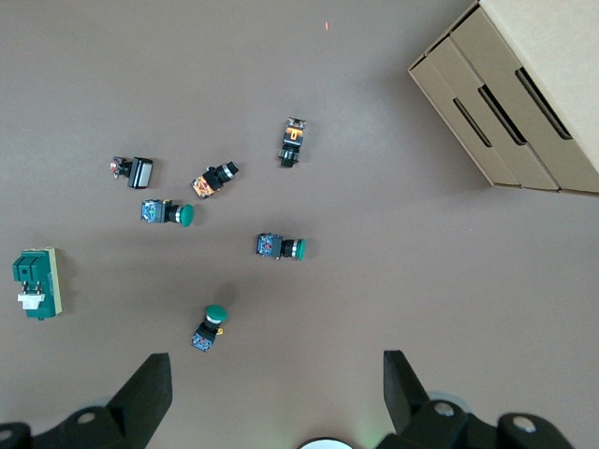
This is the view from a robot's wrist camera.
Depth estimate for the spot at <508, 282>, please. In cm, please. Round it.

64 centimeters, roughly.

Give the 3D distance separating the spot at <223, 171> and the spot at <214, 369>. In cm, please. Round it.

~37 centimeters

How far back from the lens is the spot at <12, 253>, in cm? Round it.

I'd say 64 centimeters.

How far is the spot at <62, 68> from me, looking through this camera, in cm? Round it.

Depth: 58 centimeters.

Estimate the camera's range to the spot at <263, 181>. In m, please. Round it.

Estimated at 0.61 meters.

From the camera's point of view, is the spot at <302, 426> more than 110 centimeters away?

No

